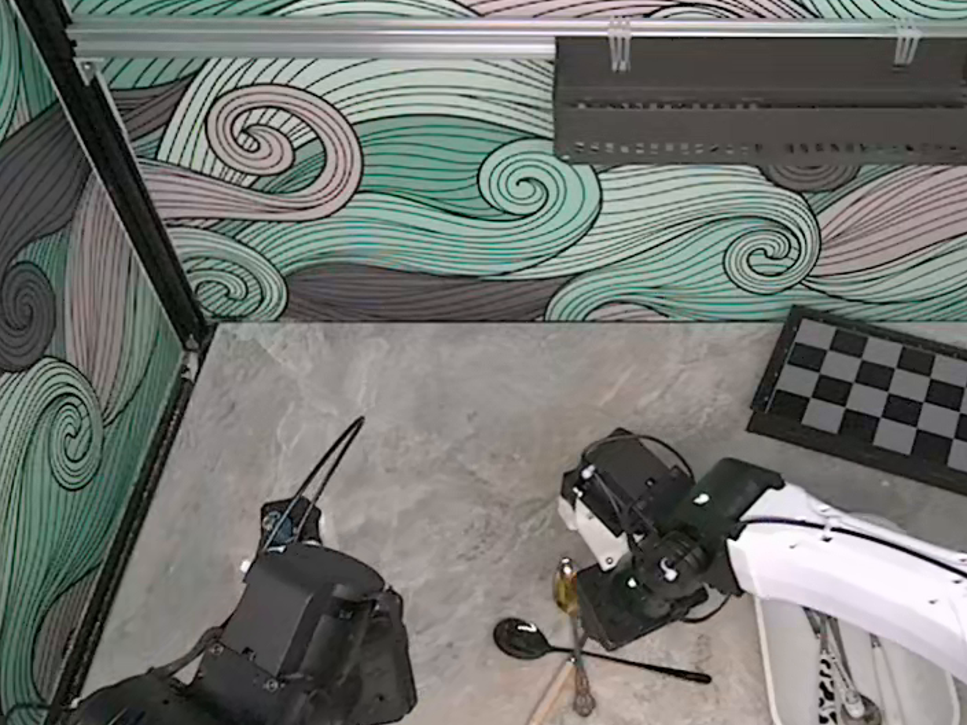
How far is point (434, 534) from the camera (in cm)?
105.0
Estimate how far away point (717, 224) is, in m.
1.177
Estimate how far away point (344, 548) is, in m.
1.033
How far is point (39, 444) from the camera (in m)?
0.962
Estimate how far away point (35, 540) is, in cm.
95.4
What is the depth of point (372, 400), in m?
1.167
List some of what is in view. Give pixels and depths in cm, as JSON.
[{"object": "black grey chessboard box", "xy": [867, 393], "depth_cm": 112.4}]
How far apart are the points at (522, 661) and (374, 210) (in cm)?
55.3
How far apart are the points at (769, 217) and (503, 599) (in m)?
0.536
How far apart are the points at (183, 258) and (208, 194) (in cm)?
10.0
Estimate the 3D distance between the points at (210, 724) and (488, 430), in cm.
68.7
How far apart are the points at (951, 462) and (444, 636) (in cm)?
55.6
